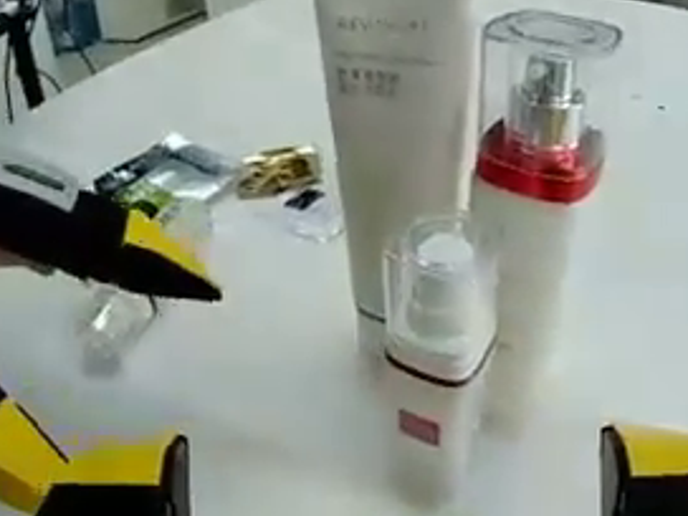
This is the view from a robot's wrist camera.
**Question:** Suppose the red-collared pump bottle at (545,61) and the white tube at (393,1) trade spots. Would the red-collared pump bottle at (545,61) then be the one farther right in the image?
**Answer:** No.

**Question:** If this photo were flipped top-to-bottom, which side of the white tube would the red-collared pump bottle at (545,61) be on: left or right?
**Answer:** Right.

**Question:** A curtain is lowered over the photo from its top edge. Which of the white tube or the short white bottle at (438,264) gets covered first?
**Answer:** The white tube.

